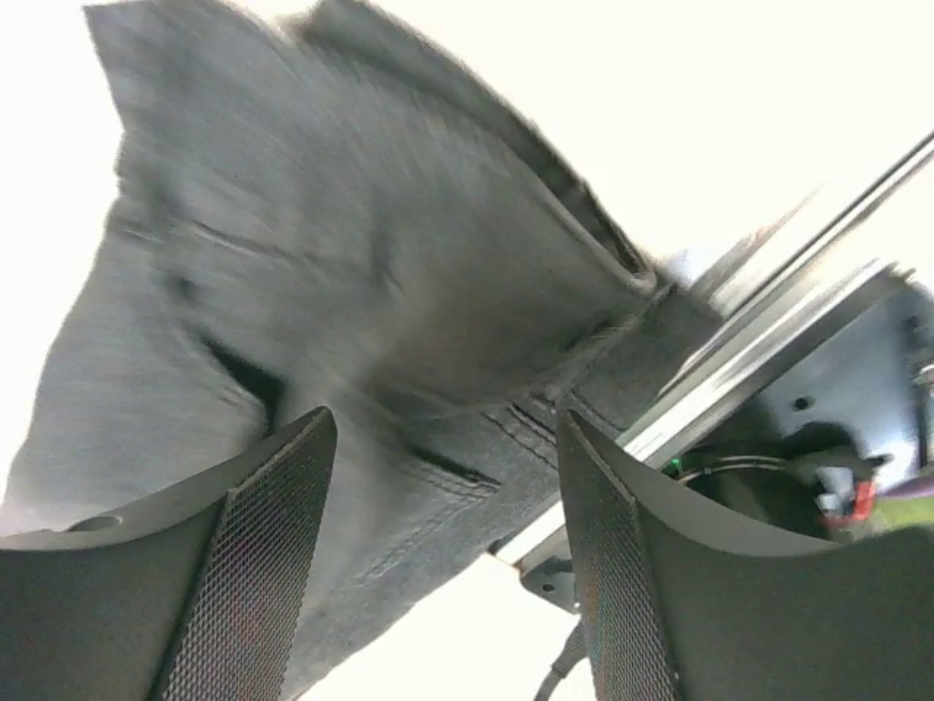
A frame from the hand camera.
Query: Find a metal rail and give the pixel. Write "n/a" for anything that's not in the picture.
Result: (745, 358)
